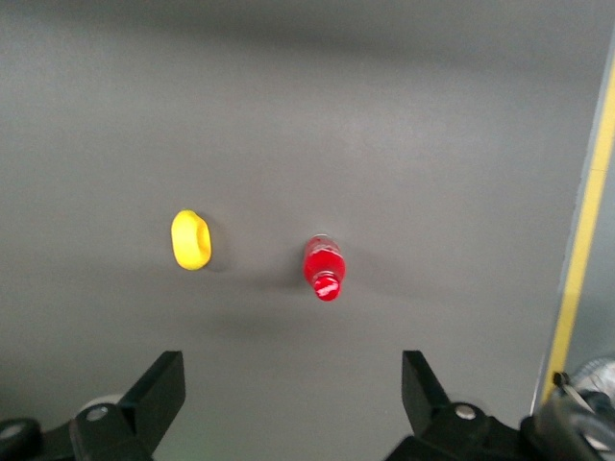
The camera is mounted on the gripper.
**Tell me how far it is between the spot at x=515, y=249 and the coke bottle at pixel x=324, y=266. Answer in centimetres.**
I get 33.5 centimetres.

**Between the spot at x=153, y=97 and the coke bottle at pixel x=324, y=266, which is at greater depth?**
The spot at x=153, y=97 is the more distant one.

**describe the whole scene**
A plain grey surface holds a small rounded yellow object on the left and a red bottle with a red cap near the middle. Black gripper fingers reach in from the bottom corners. A yellow strip runs along the right side, with some clear and black items partly visible at the lower right.

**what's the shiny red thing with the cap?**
a small red bottle

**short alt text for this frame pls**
Two small objects on a grey surface

